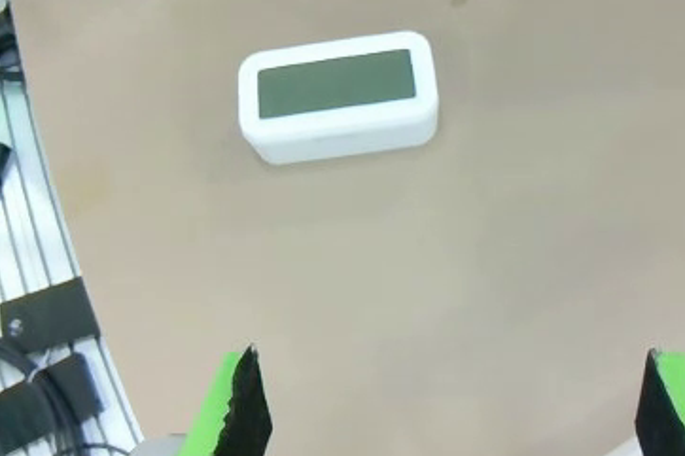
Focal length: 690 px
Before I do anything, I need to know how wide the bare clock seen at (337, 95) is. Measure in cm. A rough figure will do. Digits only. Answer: 7
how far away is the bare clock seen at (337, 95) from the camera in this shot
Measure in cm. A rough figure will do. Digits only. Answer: 42
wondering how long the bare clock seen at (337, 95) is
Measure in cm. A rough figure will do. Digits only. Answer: 12
